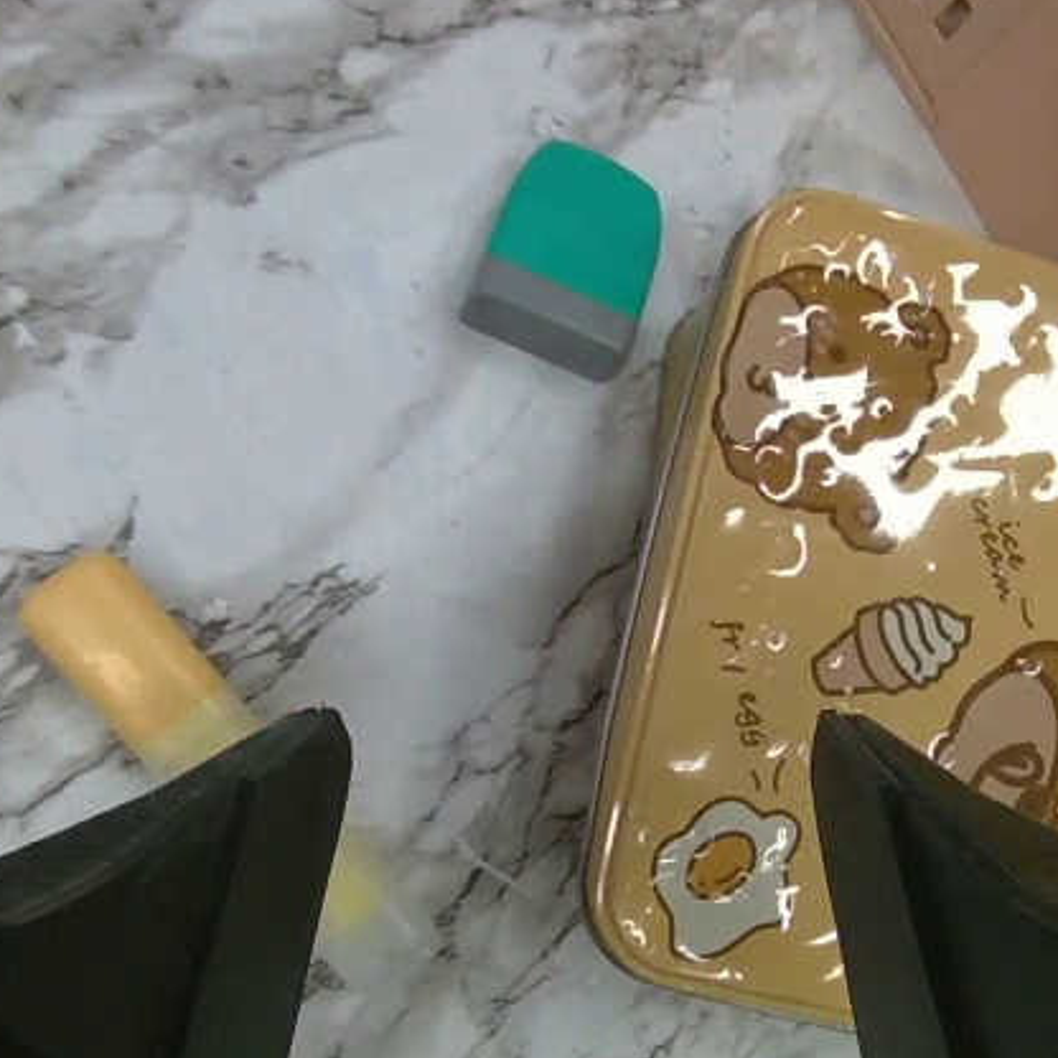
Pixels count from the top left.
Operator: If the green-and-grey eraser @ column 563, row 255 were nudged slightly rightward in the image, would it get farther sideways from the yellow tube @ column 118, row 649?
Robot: yes
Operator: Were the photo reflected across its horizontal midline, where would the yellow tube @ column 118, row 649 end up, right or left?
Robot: left
